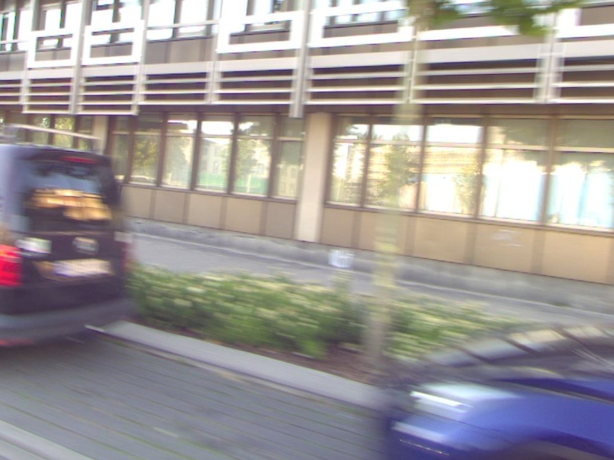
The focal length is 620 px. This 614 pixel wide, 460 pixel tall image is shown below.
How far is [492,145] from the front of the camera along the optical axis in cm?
1324

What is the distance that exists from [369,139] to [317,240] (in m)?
2.58

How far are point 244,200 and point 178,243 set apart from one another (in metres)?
2.16

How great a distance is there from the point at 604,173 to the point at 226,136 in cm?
880

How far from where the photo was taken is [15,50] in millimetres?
20700

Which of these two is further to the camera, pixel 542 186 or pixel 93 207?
pixel 542 186

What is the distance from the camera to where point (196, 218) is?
1650cm

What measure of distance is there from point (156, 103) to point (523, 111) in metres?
8.77

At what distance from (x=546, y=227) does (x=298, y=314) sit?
8.09 metres

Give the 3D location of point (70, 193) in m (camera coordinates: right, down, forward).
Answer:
(-2.31, -0.34, 5.79)

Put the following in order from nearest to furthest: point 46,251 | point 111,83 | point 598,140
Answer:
point 46,251
point 598,140
point 111,83

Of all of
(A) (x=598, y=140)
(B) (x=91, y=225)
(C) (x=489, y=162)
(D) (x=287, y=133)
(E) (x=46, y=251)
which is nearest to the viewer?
(E) (x=46, y=251)

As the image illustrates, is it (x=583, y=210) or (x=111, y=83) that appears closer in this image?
(x=583, y=210)

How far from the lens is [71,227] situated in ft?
15.9

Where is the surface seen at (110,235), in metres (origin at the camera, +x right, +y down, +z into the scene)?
(-1.71, 0.05, 5.20)

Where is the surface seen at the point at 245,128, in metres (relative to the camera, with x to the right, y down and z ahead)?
(-1.65, -2.59, 16.33)

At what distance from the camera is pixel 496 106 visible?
1310 cm

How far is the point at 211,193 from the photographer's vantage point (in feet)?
53.8

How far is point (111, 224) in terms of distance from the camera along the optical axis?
5.31m

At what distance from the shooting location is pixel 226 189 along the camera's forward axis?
53.0ft

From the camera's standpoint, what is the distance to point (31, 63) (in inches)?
724

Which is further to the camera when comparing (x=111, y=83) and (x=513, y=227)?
(x=111, y=83)

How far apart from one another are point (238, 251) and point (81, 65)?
719 centimetres
